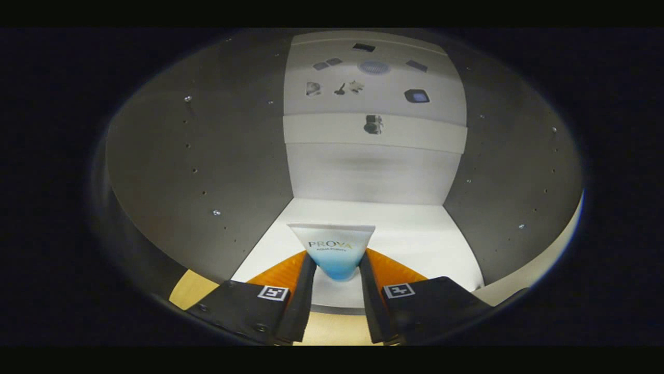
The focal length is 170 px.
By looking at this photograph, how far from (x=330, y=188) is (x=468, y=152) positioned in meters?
0.305

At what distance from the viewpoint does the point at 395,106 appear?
25.7cm

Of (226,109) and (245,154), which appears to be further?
(245,154)

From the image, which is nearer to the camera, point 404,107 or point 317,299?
point 317,299

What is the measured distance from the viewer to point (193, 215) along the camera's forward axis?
12.9 centimetres

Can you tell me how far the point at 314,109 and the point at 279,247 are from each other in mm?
283

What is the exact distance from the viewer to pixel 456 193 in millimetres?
293

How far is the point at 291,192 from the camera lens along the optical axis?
14.82 inches

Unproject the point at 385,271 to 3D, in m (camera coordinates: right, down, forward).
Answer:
(0.033, 0.060, 0.100)

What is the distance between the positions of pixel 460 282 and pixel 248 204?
1.103ft

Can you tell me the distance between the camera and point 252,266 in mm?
207

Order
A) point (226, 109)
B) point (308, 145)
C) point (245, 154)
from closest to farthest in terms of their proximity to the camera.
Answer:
point (226, 109) < point (245, 154) < point (308, 145)

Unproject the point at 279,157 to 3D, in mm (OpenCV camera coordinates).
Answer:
(-109, -81, 308)

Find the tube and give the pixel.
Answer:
(336, 253)

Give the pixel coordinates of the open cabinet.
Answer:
[207, 156]

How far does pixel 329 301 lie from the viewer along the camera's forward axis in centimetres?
16.2

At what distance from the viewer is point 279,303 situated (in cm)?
6.1

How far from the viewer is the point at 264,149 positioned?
0.253 m

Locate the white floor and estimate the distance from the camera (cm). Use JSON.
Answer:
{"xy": [415, 234], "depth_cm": 26.4}

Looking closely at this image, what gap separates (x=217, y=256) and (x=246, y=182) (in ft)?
0.412
